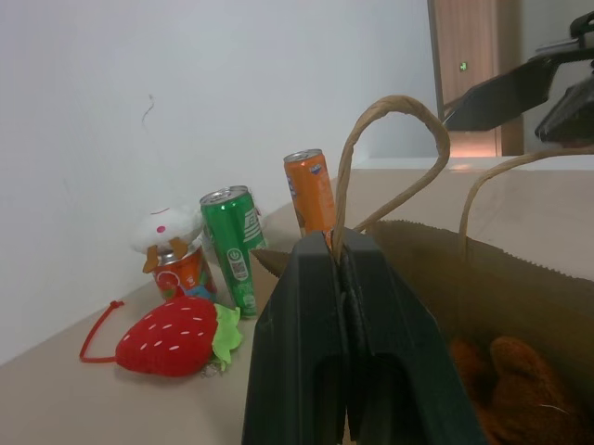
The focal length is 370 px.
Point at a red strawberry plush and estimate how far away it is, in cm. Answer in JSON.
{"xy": [174, 340], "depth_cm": 33.8}
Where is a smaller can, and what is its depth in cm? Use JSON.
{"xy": [187, 275], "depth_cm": 41.5}
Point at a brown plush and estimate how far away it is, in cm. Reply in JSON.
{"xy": [524, 407], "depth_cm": 18.1}
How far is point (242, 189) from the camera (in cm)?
41.1
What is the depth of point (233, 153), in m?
0.651
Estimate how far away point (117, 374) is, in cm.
37.7
